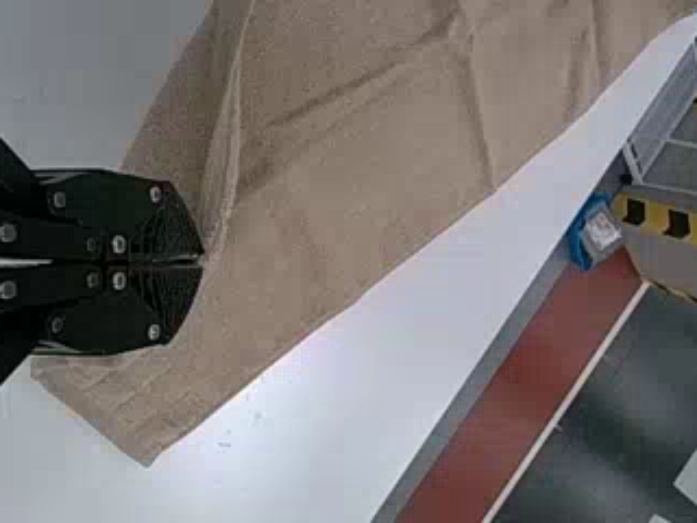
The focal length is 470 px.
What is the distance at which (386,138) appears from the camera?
389 mm

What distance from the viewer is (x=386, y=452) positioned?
0.559 m

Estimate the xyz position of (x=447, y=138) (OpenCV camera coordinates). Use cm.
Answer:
(9.0, -11.2, 42.6)

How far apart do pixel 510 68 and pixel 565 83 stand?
9.1 cm

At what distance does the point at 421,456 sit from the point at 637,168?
63.35 inches

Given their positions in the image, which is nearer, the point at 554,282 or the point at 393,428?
the point at 393,428

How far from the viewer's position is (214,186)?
12.59 inches

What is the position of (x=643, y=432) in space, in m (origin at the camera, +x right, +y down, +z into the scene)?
(2.456, 1.424, 3.848)

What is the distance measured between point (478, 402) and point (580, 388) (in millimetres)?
1001

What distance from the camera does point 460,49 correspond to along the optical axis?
39.0 cm

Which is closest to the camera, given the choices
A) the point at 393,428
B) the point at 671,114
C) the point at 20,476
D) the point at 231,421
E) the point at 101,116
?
the point at 101,116

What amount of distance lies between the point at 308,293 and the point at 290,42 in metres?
0.194

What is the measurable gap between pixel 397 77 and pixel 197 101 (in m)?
0.156

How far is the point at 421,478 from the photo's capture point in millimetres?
2159

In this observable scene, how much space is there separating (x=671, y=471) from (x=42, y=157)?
6287 millimetres

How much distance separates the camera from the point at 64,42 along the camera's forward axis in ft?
0.864

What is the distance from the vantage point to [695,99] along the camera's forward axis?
2.140 meters

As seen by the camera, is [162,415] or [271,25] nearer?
[271,25]

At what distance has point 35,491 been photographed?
34.5 centimetres

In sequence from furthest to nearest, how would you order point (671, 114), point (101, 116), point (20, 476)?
point (671, 114) → point (20, 476) → point (101, 116)

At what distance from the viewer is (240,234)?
13.96 inches

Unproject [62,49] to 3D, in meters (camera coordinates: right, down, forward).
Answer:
(-0.159, -0.118, 0.264)

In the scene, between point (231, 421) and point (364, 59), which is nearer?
point (364, 59)
